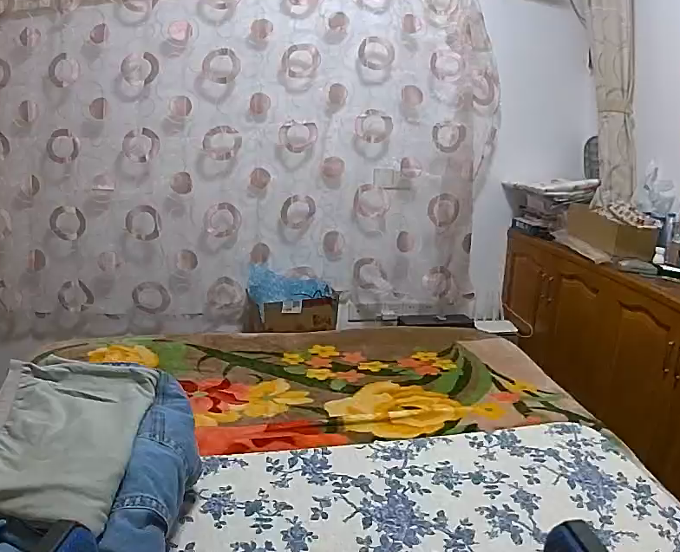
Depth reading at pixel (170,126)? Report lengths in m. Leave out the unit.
2.01
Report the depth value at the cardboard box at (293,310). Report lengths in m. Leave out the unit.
2.01
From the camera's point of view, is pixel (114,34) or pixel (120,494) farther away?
pixel (114,34)
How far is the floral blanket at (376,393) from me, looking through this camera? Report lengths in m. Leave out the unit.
1.26
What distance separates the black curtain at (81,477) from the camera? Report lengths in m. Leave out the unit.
No black curtain visible.
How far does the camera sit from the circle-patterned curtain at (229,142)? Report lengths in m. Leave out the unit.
2.08
